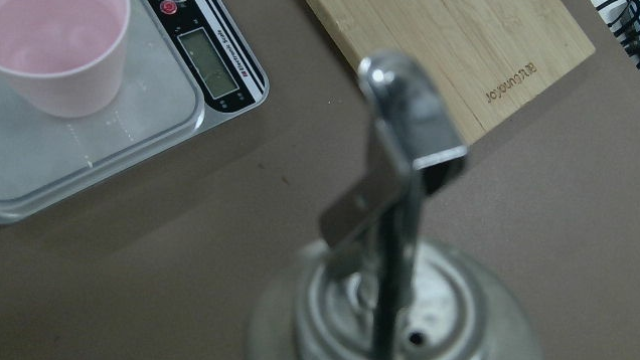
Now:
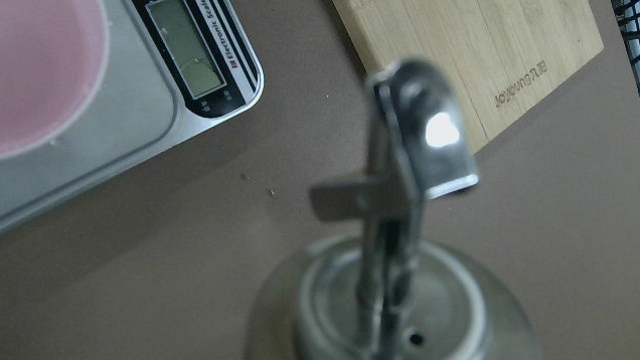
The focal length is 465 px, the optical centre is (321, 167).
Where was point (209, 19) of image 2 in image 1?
[224, 43]
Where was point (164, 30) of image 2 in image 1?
[191, 52]
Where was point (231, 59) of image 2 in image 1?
[242, 70]
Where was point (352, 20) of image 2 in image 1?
[343, 41]
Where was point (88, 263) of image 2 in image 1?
[135, 232]
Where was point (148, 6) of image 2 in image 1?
[179, 37]
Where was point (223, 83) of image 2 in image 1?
[237, 88]
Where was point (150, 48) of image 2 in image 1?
[178, 59]
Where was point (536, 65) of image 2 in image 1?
[525, 67]
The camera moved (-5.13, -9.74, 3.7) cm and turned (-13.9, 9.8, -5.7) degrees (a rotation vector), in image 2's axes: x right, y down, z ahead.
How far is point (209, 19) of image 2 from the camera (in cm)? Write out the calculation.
Same point in image 1: (224, 43)
Lens distortion: small
With the camera's turn undone = (224, 43) rotated by (13.9, -9.8, 5.7) degrees = (142, -115)
Disparity in y = -115 − 19 = -134 px
Pixels from centre = -115 − 167 = -282 px
Depth = (focal length × move down − pixels from centre × move ahead) ÷ disparity = (465 × (-9.74) − (-282) × 3.7) ÷ (-134) = (-4529.1 − (-1043.4)) ÷ (-134) = -3485.7 ÷ (-134) = 26.0 cm
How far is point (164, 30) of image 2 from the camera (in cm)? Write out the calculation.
Same point in image 1: (191, 52)
Lens distortion: small
With the camera's turn undone = (191, 52) rotated by (13.9, -9.8, 5.7) degrees = (101, -111)
Disparity in y = -111 − 30 = -141 px
Pixels from centre = -111 − 167 = -278 px
Depth = (focal length × move down − pixels from centre × move ahead) ÷ disparity = (465 × (-9.74) − (-278) × 3.7) ÷ (-141) = (-4529.1 − (-1028.6)) ÷ (-141) = -3500.5 ÷ (-141) = 24.8 cm
